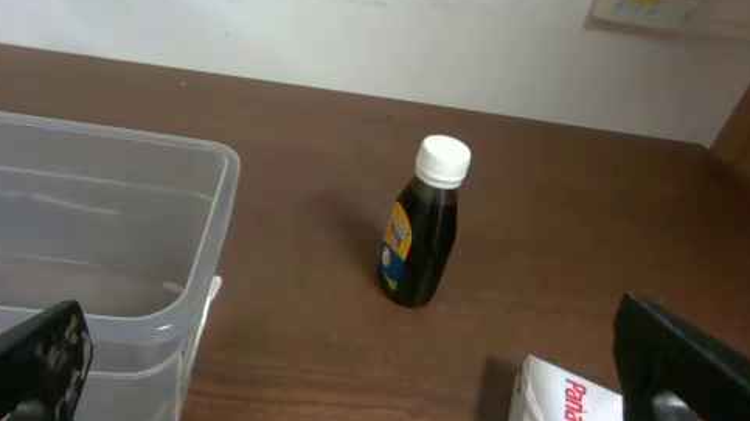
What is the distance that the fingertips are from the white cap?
20.9 centimeters
